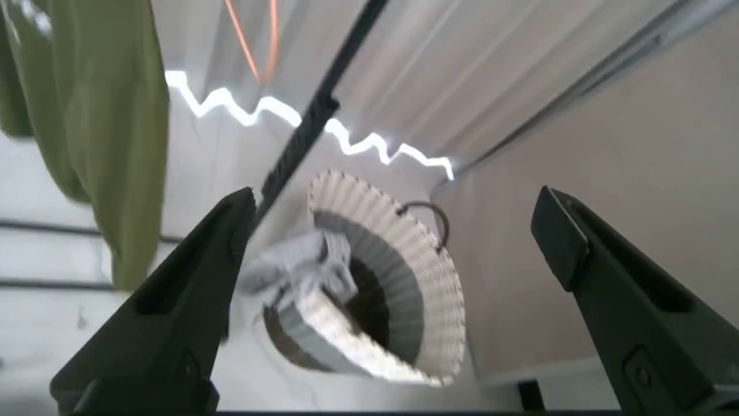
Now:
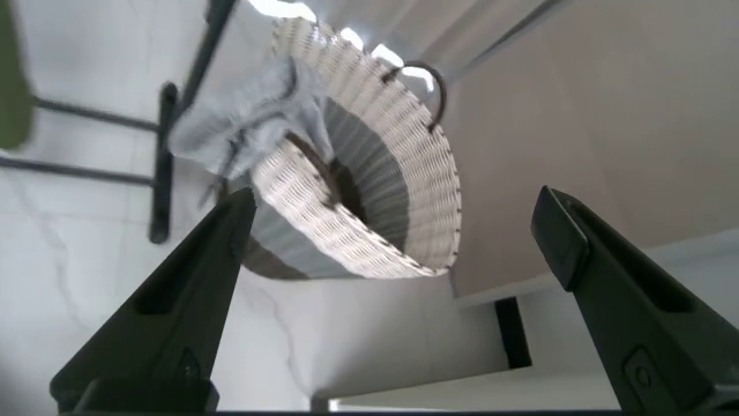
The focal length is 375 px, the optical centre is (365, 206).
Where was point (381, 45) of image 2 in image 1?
[402, 145]
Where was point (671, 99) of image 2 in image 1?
[657, 207]
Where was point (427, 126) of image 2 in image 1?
[435, 248]
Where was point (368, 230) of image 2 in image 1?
[386, 350]
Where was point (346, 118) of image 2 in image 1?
[371, 236]
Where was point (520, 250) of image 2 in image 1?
[534, 335]
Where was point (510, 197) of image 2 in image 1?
[523, 284]
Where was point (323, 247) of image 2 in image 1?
[351, 358]
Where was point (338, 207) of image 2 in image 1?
[361, 334]
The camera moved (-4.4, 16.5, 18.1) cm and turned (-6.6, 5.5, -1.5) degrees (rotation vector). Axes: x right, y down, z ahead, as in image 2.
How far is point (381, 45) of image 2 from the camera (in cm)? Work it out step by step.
Same point in image 1: (402, 145)
Lens distortion: small
With the camera's turn undone = (402, 145) rotated by (6.6, -5.5, 1.5) degrees = (369, 101)
Disparity in y = 101 − 45 = 56 px
Pixels from centre = 101 − 206 = -105 px
Depth = (focal length × move down − pixels from centre × move ahead) ÷ disparity = (375 × 16.5 − (-105) × 18.1) ÷ 56 = (6187.5 − (-1900.5)) ÷ 56 = 8088 ÷ 56 = 144.4 cm
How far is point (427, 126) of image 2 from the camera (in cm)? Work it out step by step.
Same point in image 1: (435, 248)
Lens distortion: small
With the camera's turn undone = (435, 248) rotated by (6.6, -5.5, 1.5) degrees = (397, 206)
Disparity in y = 206 − 126 = 80 px
Pixels from centre = 206 − 206 = 0 px
Depth = (focal length × move down − pixels from centre × move ahead) ÷ disparity = (375 × 16.5 − 0 × 18.1) ÷ 80 = (6187.5 − 0) ÷ 80 = 6187.5 ÷ 80 = 77.3 cm
